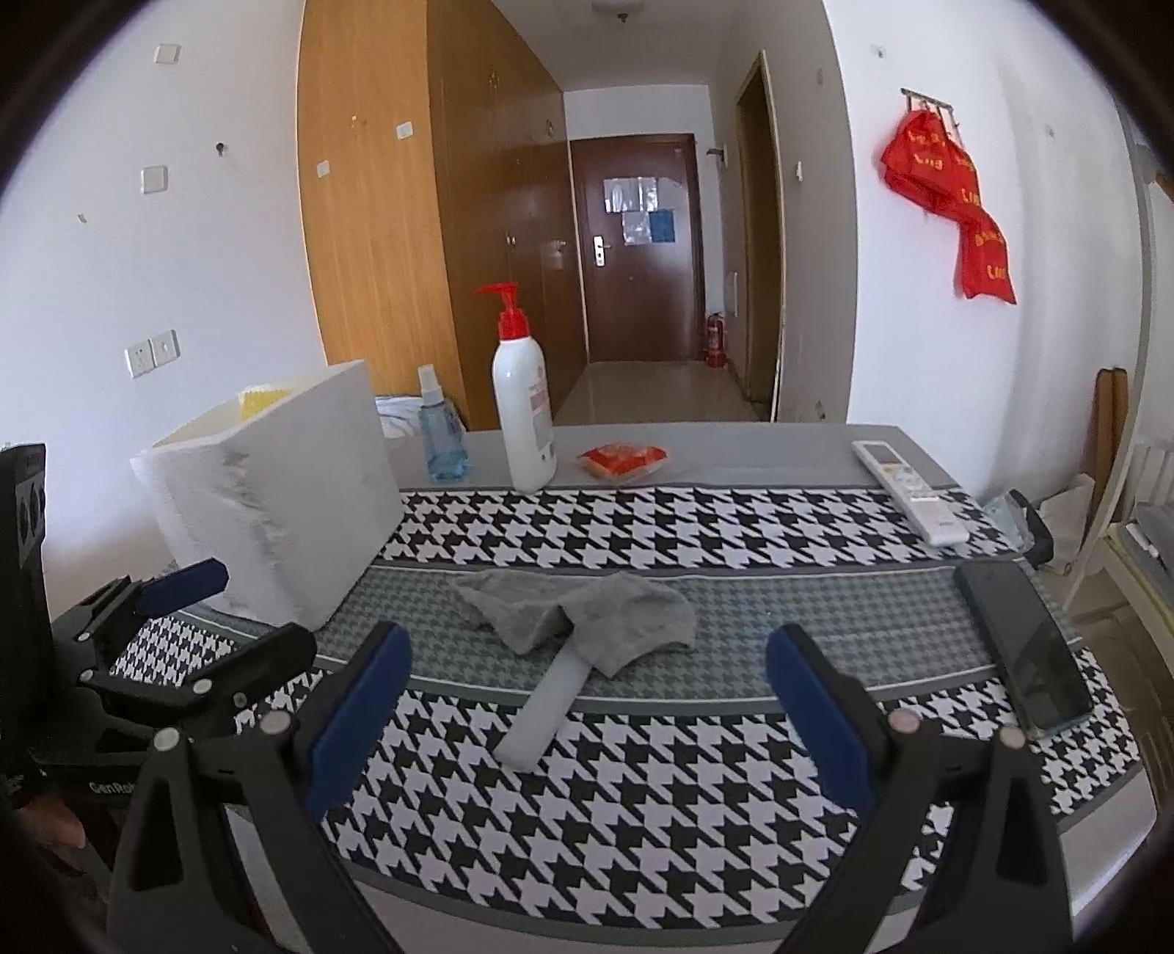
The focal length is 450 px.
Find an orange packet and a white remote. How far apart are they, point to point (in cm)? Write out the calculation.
Orange packet: pixel (624, 461), depth ≈ 42.8 cm
White remote: pixel (910, 489), depth ≈ 34.5 cm
Difference across the image ≈ 27.1 cm
Depth difference = 42.8 − 34.5 = 8.3 cm
Total distance = √(difference across the image² + depth difference²) = √(27.1² + 8.3²) = 28.3 cm
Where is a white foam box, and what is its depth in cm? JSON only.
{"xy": [279, 500], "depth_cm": 24.8}
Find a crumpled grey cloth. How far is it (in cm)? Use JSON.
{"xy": [588, 613], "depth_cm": 25.6}
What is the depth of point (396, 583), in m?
0.334
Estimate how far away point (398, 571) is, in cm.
34.8
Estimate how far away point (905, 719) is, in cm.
6.3
